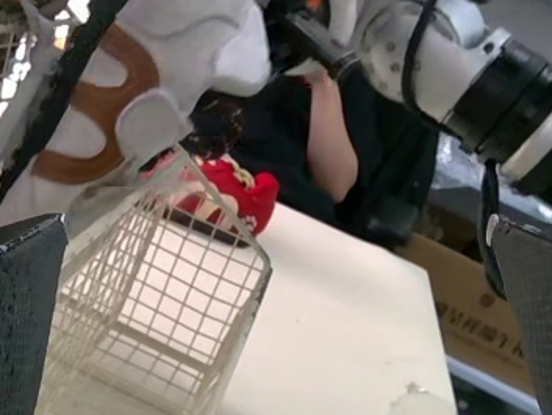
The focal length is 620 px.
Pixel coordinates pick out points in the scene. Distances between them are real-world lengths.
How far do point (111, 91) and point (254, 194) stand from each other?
0.35 metres

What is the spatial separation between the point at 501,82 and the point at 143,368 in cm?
25.3

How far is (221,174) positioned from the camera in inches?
21.11

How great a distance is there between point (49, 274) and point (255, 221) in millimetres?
461

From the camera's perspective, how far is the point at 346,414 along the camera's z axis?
42.0 cm

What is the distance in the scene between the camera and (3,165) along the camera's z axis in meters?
0.21

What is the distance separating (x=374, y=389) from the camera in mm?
461

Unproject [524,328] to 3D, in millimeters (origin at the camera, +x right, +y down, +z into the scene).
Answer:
(37, 18, 96)

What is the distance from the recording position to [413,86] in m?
0.33

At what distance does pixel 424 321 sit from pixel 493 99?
13.16 inches

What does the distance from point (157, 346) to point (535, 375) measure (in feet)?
1.06

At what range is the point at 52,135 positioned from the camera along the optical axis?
207mm

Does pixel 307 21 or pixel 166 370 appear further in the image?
pixel 166 370

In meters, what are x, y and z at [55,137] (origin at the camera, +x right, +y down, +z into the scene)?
(-0.077, -0.025, 0.207)

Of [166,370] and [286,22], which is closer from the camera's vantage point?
[286,22]

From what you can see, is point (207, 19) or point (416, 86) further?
point (416, 86)

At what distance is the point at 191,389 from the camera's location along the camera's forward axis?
0.37 metres

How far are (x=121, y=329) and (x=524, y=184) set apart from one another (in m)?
0.25

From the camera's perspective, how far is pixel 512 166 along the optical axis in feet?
1.05

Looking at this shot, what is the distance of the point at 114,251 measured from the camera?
324 mm

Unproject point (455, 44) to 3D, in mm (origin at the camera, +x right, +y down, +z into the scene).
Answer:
(89, -81, 310)
